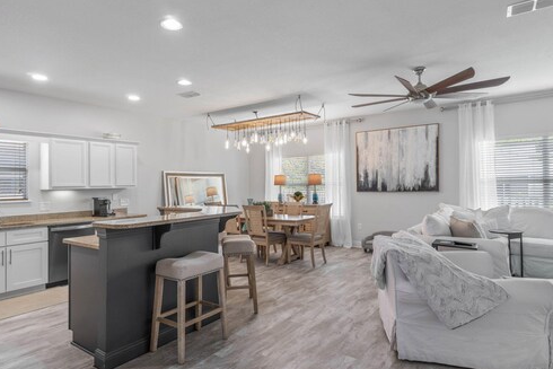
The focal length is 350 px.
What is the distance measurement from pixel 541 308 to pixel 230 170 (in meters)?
6.47

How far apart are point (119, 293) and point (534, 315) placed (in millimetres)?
2900

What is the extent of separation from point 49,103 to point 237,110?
9.24 feet

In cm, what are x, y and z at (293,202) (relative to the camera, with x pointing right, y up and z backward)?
(35, -37, -724)

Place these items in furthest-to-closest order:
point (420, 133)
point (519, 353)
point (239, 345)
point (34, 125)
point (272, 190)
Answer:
point (272, 190)
point (420, 133)
point (34, 125)
point (239, 345)
point (519, 353)

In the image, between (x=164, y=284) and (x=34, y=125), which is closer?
(x=164, y=284)

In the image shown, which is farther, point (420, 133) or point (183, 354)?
point (420, 133)

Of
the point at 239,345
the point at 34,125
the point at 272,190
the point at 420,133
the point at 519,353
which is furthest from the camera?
the point at 272,190

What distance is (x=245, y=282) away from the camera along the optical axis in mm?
4671

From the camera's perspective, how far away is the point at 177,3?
2.55 meters

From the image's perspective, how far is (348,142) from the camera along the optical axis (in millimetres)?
7249

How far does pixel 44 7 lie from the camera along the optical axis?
8.27 feet

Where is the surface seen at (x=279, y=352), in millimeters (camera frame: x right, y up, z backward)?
(18, -1314, -2756)

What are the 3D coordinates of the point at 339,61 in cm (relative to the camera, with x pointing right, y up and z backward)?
(67, 132, -380)

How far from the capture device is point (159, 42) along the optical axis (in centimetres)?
319

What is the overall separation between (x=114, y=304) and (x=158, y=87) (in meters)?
2.99

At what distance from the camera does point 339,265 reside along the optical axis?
18.4 feet

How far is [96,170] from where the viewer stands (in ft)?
17.1

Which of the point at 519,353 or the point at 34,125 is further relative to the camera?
the point at 34,125

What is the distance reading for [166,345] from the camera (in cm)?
287

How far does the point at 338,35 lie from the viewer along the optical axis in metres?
3.16

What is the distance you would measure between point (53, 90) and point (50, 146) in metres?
0.75

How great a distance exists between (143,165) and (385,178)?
4.50 m
